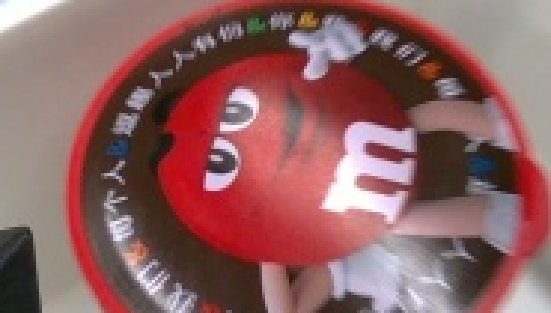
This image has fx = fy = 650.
Point to a round red candy tub, then give the depth in m.
=> 305,168, 0.088 metres
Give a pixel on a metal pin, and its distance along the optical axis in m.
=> I'd need a view that shows the metal pin, and this one doesn't.
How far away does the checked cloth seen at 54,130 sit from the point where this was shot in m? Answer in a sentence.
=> I can't see the checked cloth here.
